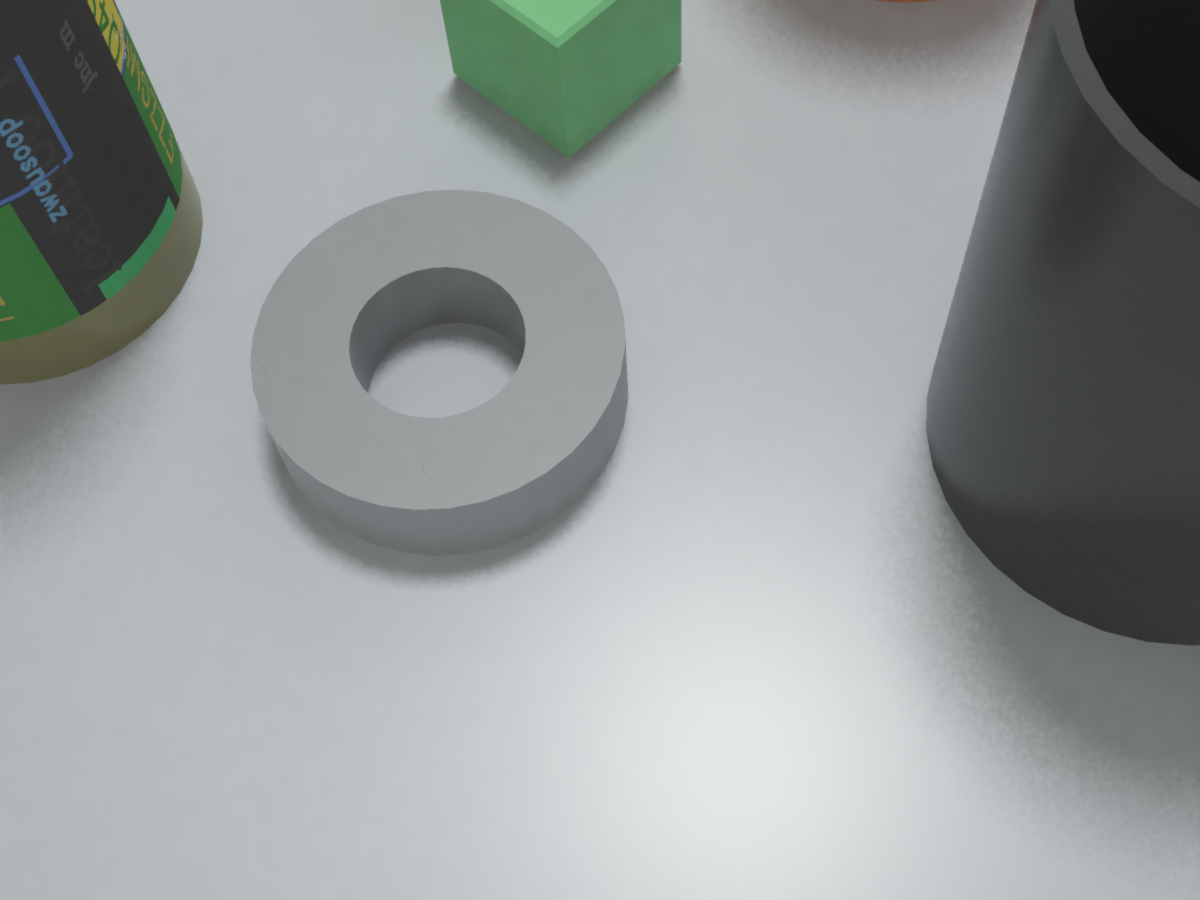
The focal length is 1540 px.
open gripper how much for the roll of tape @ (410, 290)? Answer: That'd be about 0.067 metres.
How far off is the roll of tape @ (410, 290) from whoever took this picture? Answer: Around 0.288 metres.
